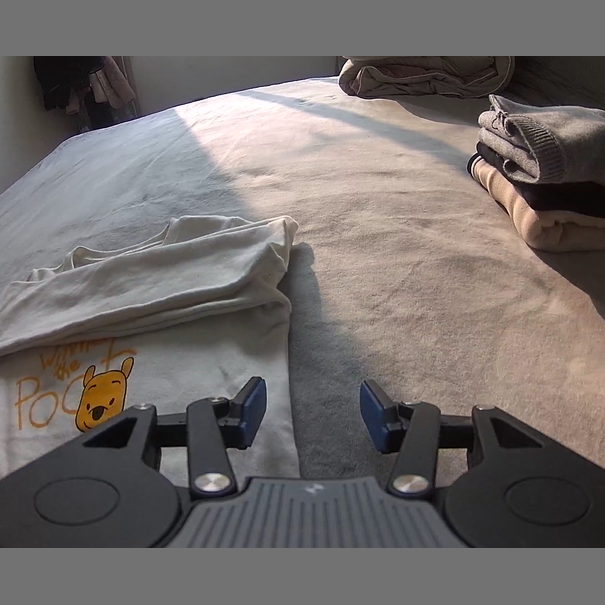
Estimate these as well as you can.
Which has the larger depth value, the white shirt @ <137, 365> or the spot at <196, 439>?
the white shirt @ <137, 365>
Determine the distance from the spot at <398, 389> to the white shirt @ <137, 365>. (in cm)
17.0 centimetres
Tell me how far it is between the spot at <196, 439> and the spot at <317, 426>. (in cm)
10.7 centimetres
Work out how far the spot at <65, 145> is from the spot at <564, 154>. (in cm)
185.2 centimetres
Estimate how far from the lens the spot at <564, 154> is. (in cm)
16.7 centimetres
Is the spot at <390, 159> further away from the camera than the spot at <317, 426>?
yes
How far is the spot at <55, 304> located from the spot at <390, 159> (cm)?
42.9 centimetres
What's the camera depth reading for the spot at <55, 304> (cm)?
27.1 centimetres
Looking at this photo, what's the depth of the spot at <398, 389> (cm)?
17.7 centimetres
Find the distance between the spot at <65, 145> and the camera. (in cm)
123.7 centimetres
